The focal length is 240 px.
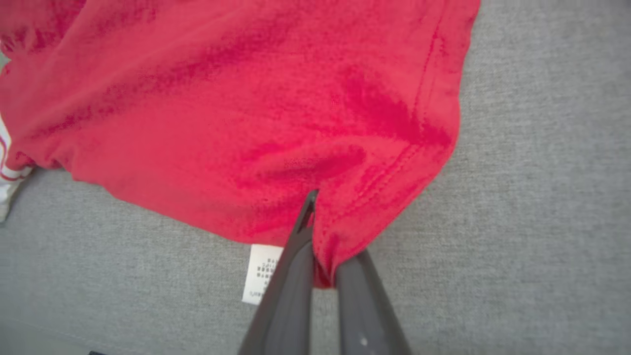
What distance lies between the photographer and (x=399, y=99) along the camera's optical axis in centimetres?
10.8

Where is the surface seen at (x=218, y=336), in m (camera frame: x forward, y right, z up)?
(0.121, -0.049, -0.081)

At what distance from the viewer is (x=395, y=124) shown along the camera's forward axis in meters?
0.111

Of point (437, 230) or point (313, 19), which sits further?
point (313, 19)

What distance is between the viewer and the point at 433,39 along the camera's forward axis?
0.377 feet

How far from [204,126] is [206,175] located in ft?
0.094

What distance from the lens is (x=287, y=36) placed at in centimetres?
13.1

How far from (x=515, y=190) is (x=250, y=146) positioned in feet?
0.401

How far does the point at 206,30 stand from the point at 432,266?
16.9cm

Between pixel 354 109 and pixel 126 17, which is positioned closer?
pixel 354 109

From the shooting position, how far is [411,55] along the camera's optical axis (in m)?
0.116

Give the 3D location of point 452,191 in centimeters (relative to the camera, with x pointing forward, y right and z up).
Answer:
(10.4, 5.9, -0.6)

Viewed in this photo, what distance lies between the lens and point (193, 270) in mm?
130

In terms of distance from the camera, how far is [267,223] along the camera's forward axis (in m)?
0.121

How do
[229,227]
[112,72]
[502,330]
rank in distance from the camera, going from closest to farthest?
[502,330], [229,227], [112,72]

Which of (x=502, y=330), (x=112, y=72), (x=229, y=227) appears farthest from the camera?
(x=112, y=72)

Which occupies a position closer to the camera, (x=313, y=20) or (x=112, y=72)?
(x=313, y=20)

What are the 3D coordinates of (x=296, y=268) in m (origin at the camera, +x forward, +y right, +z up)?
(0.068, -0.005, -0.026)

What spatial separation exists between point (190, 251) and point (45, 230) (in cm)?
13.0

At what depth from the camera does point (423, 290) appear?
0.330 ft

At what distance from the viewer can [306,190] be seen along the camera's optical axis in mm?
116

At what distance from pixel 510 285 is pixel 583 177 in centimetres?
5.2

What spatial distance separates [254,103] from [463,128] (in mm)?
104
